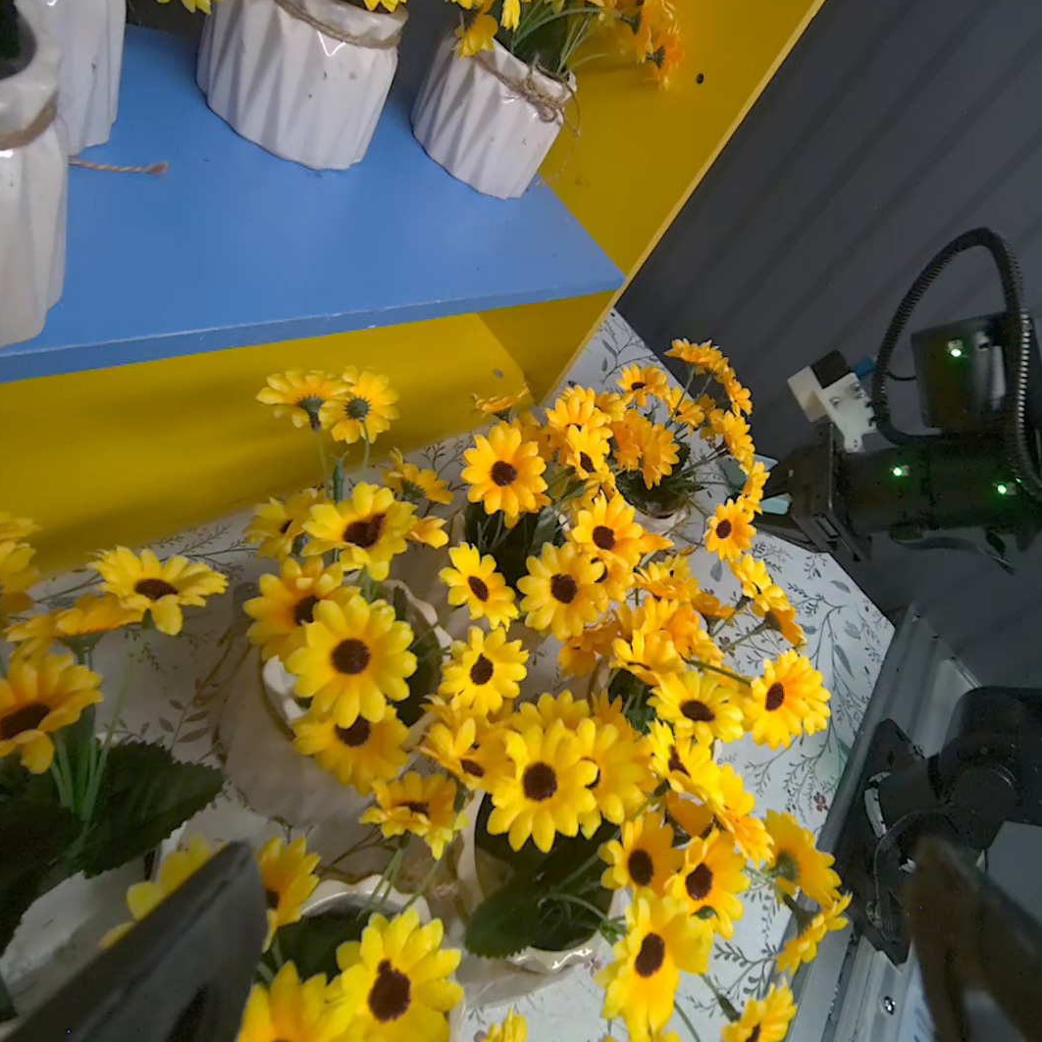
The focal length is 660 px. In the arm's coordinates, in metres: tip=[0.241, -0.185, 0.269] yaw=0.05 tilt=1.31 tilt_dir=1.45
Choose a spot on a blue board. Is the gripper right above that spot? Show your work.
Blue board: at (233, 252)
Where the gripper would land: (333, 1026)
Offset right in the image ≈ -0.118 m
Offset up in the image ≈ 0.250 m
Image right, in the arm's axes = (cos(yaw), sin(yaw)) = (cos(0.05), sin(0.05)) = (0.999, 0.050)
Image up, in the arm's axes = (-sin(yaw), cos(yaw)) = (-0.050, 0.999)
Move = offset right * image right + offset up * image up = -0.118 * (0.999, 0.050) + 0.250 * (-0.050, 0.999) = (-0.130, 0.244) m
Goal = tip + move = (0.241, -0.185) + (-0.130, 0.244) = (0.111, 0.059) m
Length of the move = sqrt((-0.130)^2 + 0.244^2) = 0.276 m
Lined up (within 0.02 m)? 0.276 >= 0.02, so no
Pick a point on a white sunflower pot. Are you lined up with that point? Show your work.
White sunflower pot: at (298, 56)
Where the gripper would land: (333, 1026)
Offset right in the image ≈ -0.128 m
Offset up in the image ≈ 0.339 m
Image right, in the arm's axes = (cos(yaw), sin(yaw)) = (cos(0.05), sin(0.05)) = (0.999, 0.050)
Image up, in the arm's axes = (-sin(yaw), cos(yaw)) = (-0.050, 0.999)
Move = offset right * image right + offset up * image up = -0.128 * (0.999, 0.050) + 0.339 * (-0.050, 0.999) = (-0.145, 0.332) m
Goal = tip + move = (0.241, -0.185) + (-0.145, 0.332) = (0.096, 0.147) m
Length of the move = sqrt((-0.145)^2 + 0.332^2) = 0.362 m
Lined up (within 0.02 m)? 0.362 >= 0.02, so no
